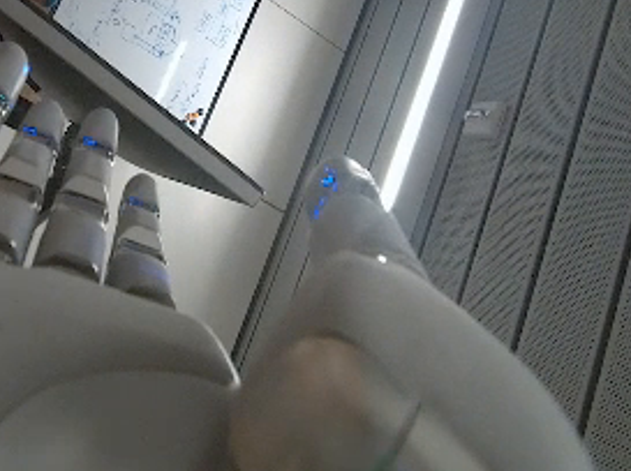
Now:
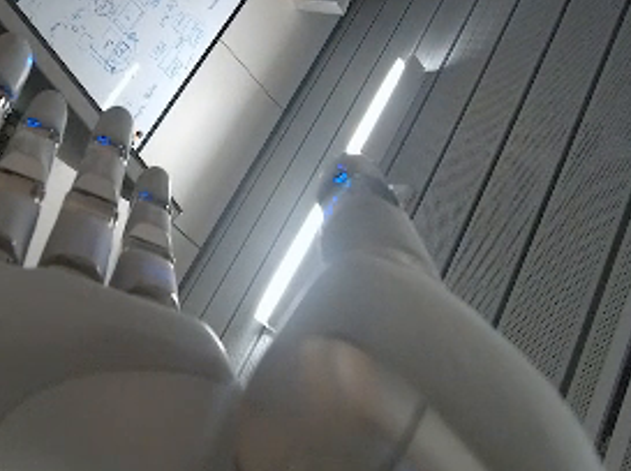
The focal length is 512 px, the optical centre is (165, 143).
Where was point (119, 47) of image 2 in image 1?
[162, 29]
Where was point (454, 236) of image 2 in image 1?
[564, 144]
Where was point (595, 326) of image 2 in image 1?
out of view
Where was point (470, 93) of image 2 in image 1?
out of view
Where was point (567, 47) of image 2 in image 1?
out of view
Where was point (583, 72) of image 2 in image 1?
out of view
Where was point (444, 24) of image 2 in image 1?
out of view
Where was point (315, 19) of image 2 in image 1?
out of view
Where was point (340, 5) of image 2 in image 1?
out of view
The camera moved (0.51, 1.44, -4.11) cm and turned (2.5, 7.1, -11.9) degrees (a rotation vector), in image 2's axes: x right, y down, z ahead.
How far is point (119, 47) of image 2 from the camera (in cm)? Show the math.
Match in image 1: (162, 29)
Lens distortion: small, but non-square pixels can throw off triangulation
Depth ≈ 220.3 cm
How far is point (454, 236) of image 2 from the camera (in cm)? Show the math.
Match in image 1: (564, 144)
Lens distortion: small, but non-square pixels can throw off triangulation
Depth ≈ 172.7 cm
